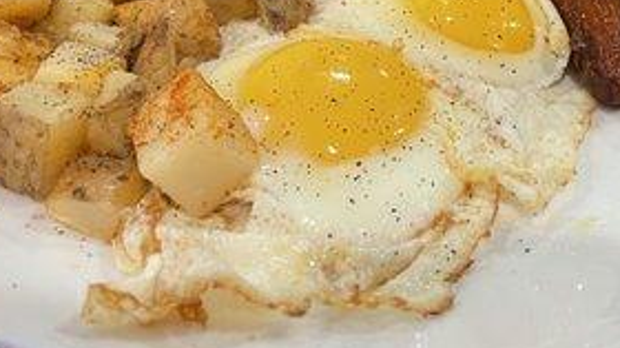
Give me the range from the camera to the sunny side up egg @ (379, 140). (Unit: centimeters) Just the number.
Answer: 31.9
